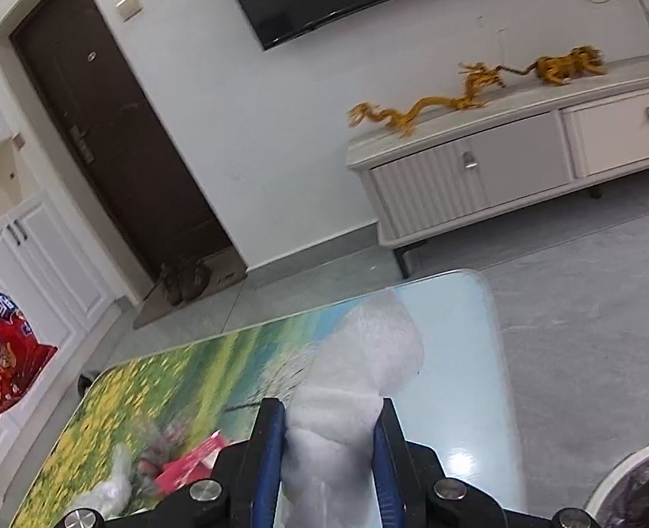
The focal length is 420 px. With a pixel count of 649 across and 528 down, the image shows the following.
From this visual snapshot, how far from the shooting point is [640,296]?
77.9 centimetres

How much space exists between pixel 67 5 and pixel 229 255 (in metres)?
1.819

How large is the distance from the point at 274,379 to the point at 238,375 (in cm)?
5.2

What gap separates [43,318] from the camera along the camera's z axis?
1.804 m

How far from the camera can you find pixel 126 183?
7.338 ft

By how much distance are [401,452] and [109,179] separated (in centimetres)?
258.1

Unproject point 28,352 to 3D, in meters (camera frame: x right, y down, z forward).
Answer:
(-0.148, 0.040, 0.166)

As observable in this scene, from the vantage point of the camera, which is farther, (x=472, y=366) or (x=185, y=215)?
(x=185, y=215)

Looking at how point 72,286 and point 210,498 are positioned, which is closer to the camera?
point 210,498

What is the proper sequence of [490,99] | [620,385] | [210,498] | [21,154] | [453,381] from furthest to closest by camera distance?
[21,154], [490,99], [620,385], [453,381], [210,498]

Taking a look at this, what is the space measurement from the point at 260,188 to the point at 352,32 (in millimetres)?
654

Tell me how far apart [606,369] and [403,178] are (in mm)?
717

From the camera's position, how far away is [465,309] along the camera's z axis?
1.123 ft

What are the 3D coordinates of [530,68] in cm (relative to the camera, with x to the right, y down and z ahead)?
(63.4, -62.3, 108.4)

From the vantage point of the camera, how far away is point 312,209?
1.547 metres

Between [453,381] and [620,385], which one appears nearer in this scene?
[453,381]

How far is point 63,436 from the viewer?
0.475 m

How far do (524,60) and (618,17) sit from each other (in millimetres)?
452

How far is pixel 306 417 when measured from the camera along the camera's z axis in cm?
10.2

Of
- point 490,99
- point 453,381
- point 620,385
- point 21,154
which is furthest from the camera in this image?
point 21,154

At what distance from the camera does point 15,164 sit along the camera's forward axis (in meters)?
1.953

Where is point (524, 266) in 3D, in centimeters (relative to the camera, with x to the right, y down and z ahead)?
(55.8, -0.4, 107.5)

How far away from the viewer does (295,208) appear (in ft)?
5.095
